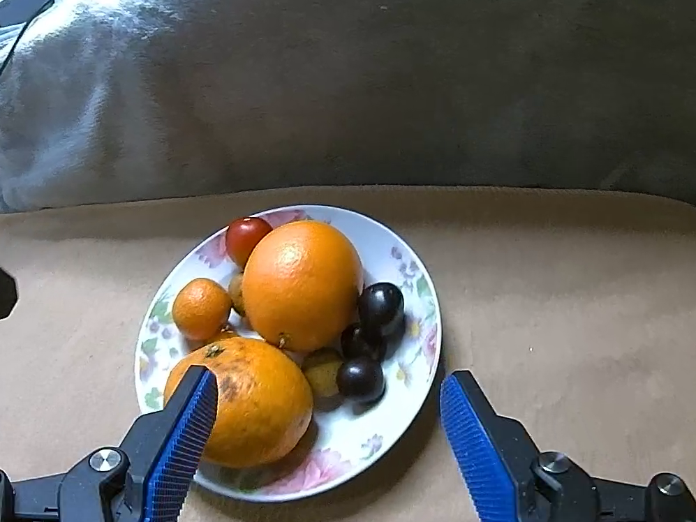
Prompt: Say the depth of the dark fruit seen at x=359, y=378. Give it in m. No need to be exact.
Response: About 0.21 m

Prompt: Which one is more in the foreground, the plate seen at x=348, y=437 or the tomato?
Response: The plate

